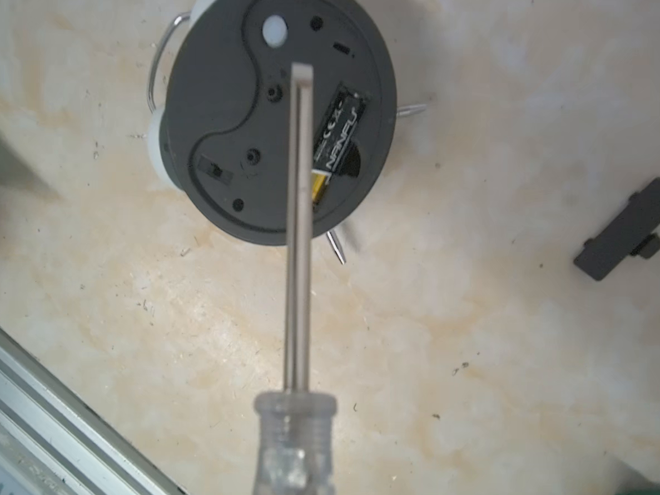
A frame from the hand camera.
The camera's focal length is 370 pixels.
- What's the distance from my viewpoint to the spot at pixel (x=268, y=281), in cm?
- 25.0 centimeters
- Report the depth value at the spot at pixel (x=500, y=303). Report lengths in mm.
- 235 millimeters
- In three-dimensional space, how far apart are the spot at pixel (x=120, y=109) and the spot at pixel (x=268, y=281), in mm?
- 151 millimeters
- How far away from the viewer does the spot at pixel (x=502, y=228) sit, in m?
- 0.234 meters
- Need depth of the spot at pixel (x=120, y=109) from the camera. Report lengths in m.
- 0.256 meters
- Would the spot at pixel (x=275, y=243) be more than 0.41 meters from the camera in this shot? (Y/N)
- N
